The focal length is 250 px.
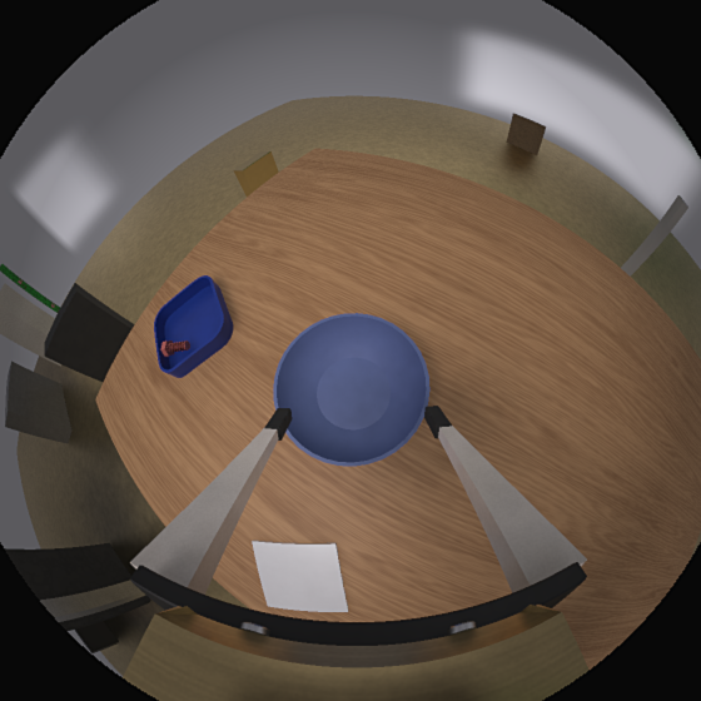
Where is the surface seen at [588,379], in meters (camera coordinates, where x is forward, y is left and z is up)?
(0.191, -0.276, -0.034)

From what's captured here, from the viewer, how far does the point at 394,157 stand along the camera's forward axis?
62.25 inches

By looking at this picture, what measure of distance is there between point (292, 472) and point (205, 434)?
10.6cm

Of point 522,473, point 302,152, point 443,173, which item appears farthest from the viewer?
point 302,152

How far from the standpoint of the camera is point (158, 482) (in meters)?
0.208

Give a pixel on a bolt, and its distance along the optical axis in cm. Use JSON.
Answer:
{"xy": [170, 347], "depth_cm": 25.3}

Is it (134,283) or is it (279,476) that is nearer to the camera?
(279,476)

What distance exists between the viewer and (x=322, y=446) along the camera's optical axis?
19.0cm

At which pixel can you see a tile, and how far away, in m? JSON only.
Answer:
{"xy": [301, 576], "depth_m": 0.160}

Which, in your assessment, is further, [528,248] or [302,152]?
[302,152]

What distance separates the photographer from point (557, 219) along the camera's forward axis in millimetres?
1183

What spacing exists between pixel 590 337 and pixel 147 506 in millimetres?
1731

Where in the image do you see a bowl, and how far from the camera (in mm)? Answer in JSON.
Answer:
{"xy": [352, 389], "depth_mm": 222}

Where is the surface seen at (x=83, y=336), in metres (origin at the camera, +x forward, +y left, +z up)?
(0.722, 1.341, 0.072)

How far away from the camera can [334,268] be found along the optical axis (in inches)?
11.08

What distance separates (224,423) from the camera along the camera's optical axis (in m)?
0.228

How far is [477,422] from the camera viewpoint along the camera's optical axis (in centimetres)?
20.0

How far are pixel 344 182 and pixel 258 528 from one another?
0.495 metres

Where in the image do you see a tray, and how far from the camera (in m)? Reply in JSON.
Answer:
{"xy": [193, 326], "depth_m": 0.277}

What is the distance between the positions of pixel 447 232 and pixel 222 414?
0.350 metres

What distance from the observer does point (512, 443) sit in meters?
0.186
